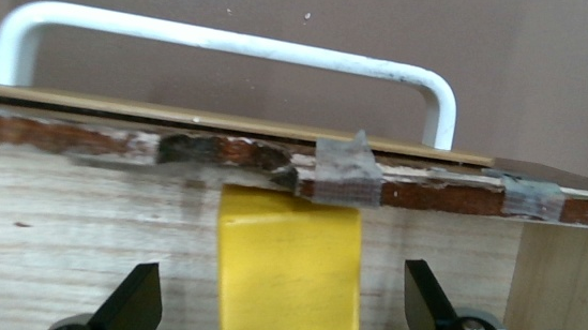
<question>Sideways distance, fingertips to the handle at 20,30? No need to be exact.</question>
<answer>I'd say 8 centimetres to the left.</answer>
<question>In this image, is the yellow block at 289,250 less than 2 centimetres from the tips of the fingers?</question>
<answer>no</answer>
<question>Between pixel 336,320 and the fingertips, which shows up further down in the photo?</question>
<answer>Pixel 336,320 is further down in the photo.</answer>
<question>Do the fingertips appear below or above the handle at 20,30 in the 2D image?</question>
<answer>In the 2D image, the fingertips are below the handle at 20,30.</answer>
